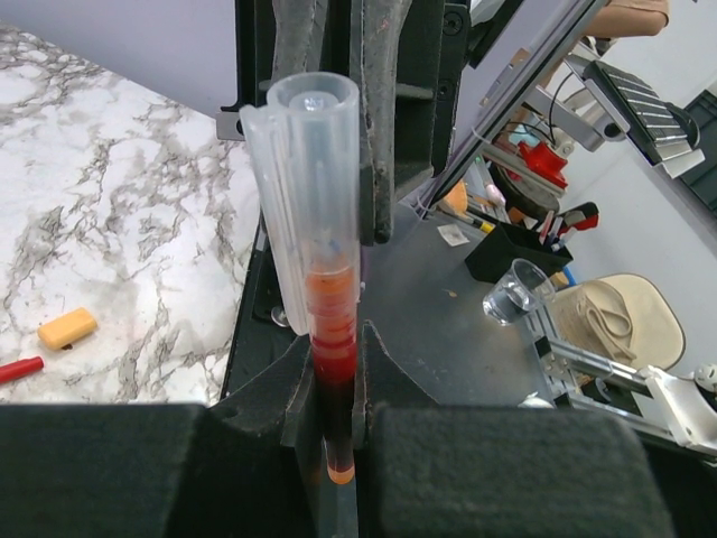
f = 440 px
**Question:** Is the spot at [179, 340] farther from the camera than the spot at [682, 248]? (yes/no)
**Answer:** No.

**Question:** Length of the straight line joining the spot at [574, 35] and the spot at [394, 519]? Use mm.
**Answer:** 765mm.

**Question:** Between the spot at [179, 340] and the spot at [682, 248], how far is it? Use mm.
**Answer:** 2517mm.

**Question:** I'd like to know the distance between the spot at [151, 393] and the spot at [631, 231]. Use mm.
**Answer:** 2676mm.

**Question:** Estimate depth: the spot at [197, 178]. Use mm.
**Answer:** 599mm.

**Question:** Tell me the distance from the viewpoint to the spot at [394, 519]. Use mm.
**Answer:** 29mm.

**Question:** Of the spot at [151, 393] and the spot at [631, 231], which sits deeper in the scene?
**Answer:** The spot at [631, 231].

